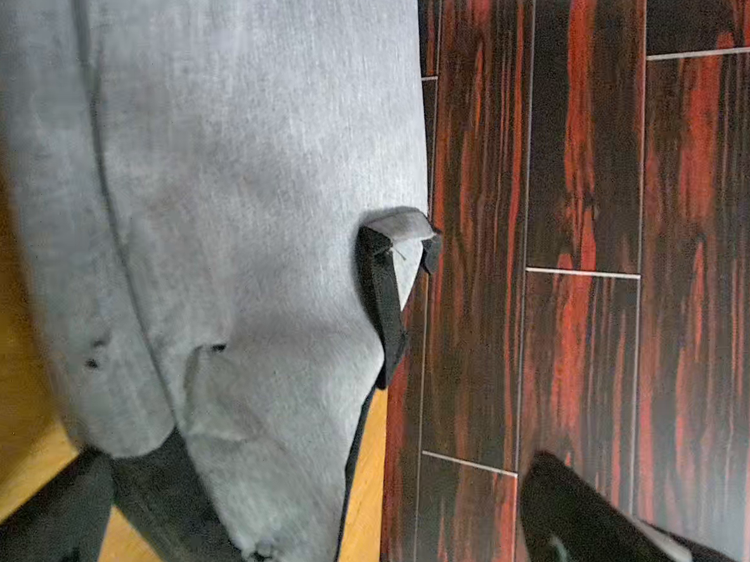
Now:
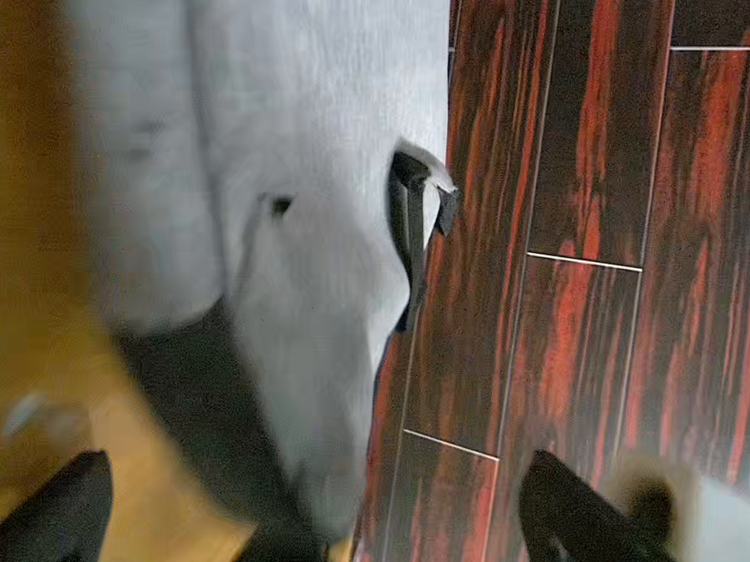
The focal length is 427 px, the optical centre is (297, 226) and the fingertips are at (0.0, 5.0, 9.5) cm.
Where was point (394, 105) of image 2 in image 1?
[351, 191]
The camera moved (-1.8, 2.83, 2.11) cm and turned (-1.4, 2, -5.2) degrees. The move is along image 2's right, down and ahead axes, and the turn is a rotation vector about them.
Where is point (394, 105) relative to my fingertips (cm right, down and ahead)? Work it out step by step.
Match in image 1: (351, 191)
Lens distortion: small
Without the rotation = (351, 191) rotated by (1.4, -2, 5.2) degrees = (339, 185)
Disparity in y = 185 - 105 = 80 px
Pixels from centre = 185 - 226 = -41 px
Depth = (focal length * move down - pixels from centre * move ahead) / disparity = (427 * 2.83 - (-41) * 2.11) / 80 = (1208.41 - (-86.51)) / 80 = 1294.92 / 80 = 16.2 cm
Right of the camera ≈ 3.7 cm
Down from the camera ≈ -4.3 cm
From the fingertips = (right, down, depth) - fingertips = (3.7, -4.3, 16.2) - (0.0, 5.0, 9.5) = (3.7, -9.3, 6.7) cm
Would closing now pinch that exact spot? no
